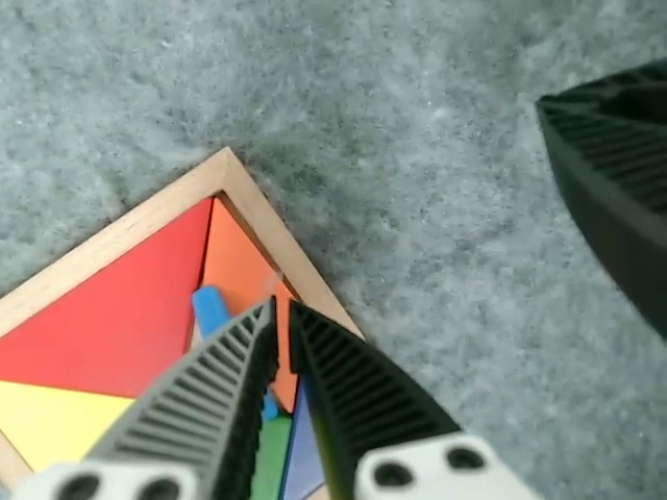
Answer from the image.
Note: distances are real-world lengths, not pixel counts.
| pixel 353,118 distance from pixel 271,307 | 0.08 m |
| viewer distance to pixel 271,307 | 0.12 m |
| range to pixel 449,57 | 0.17 m |
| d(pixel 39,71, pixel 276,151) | 0.08 m |
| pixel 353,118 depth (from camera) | 0.17 m |
